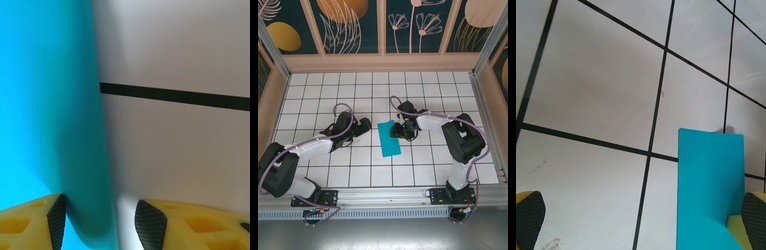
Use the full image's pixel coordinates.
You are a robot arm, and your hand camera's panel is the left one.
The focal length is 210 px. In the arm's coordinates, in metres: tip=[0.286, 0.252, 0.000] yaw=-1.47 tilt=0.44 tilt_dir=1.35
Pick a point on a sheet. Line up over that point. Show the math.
Sheet: at (24, 104)
Going straight down, the gripper lands at: (106, 203)
Error right in the image ≈ -0.032 m
Error up in the image ≈ 0.045 m
Image right, in the arm's axes = (cos(yaw), sin(yaw)) = (cos(-1.47), sin(-1.47)) = (0.101, -0.995)
Image up, in the arm's axes = (-sin(yaw), cos(yaw)) = (0.995, 0.101)
Move = error right * image right + error up * image up = -0.032 * (0.101, -0.995) + 0.045 * (0.995, 0.101) = (0.042, 0.036) m
Goal = tip + move = (0.286, 0.252) + (0.042, 0.036) = (0.328, 0.288) m
Distance to move = sqrt(0.042^2 + 0.036^2) = 0.055 m
Already lined up (within 0.02 m)? 0.055 >= 0.02, so no
